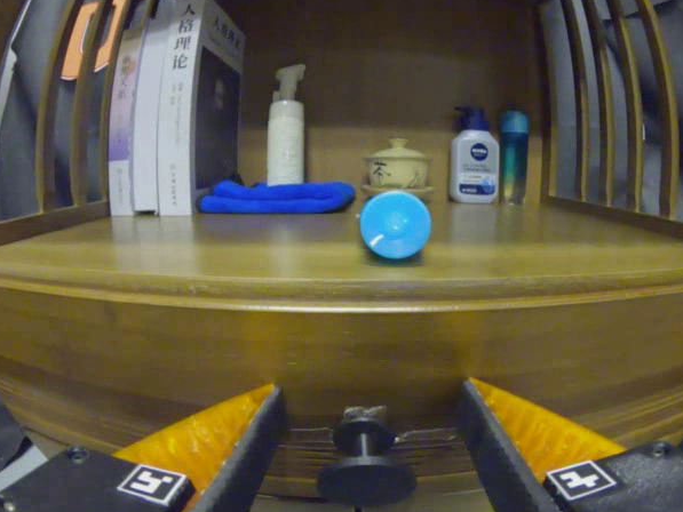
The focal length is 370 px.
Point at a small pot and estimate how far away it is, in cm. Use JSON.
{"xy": [398, 167], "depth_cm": 39.0}
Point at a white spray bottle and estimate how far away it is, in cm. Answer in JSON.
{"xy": [286, 112], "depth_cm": 39.9}
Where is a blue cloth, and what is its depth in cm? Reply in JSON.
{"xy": [307, 198], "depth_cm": 33.7}
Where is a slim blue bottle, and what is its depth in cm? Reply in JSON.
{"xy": [515, 121], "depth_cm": 42.9}
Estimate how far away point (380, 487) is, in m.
0.099
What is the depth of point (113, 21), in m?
0.242
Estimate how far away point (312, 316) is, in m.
0.125
